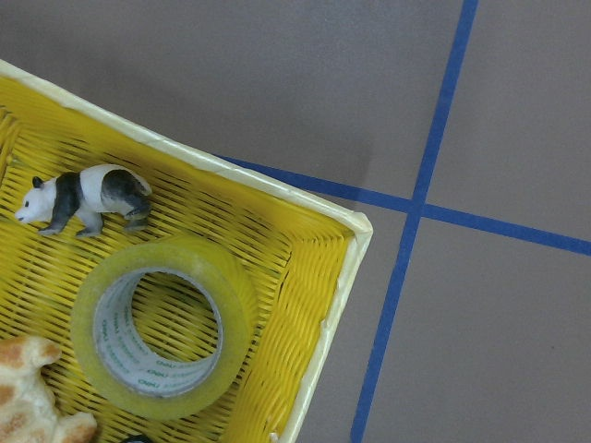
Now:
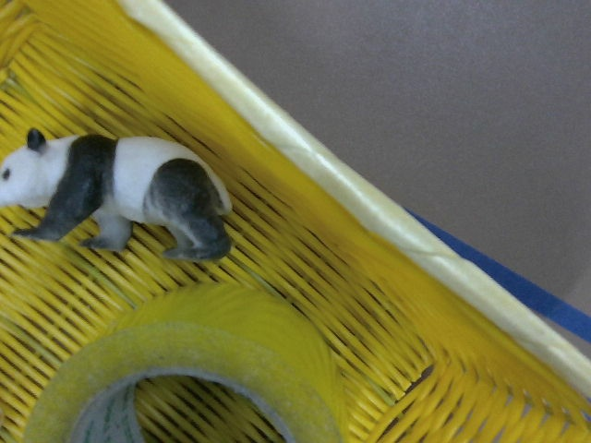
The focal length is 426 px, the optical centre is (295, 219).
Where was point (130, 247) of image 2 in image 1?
[106, 233]
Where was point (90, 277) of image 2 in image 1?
[89, 258]
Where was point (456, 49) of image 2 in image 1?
[254, 67]
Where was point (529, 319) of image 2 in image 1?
[284, 185]
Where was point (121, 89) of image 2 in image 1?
[76, 146]
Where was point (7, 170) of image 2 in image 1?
[27, 202]
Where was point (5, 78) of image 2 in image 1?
[11, 160]
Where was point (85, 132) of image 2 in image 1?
[62, 173]
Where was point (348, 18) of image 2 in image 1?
[190, 69]
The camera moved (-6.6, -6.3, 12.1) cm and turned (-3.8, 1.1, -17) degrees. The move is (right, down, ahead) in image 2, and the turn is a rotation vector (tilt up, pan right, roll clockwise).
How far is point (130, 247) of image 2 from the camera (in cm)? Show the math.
Same point in image 1: (106, 233)
Lens distortion: small
With the camera's turn undone = (106, 233) rotated by (3.8, -1.1, 17) degrees = (104, 147)
Shift in y = 147 - 247 = -100 px
Pixels from centre = 147 - 219 = -72 px
Depth = (focal length * move down - pixels from centre * move ahead) / shift = (426 * (-6.3) - (-72) * 12.1) / (-100) = (-2683.8 - (-871.2)) / (-100) = -1812.6 / (-100) = 18.1 cm
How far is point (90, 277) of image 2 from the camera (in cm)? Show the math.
Same point in image 1: (89, 258)
Lens distortion: small
With the camera's turn undone = (89, 258) rotated by (3.8, -1.1, 17) degrees = (80, 167)
Shift in y = 167 - 277 = -110 px
Pixels from centre = 167 - 219 = -52 px
Depth = (focal length * move down - pixels from centre * move ahead) / shift = (426 * (-6.3) - (-52) * 12.1) / (-110) = (-2683.8 - (-629.2)) / (-110) = -2054.6 / (-110) = 18.7 cm
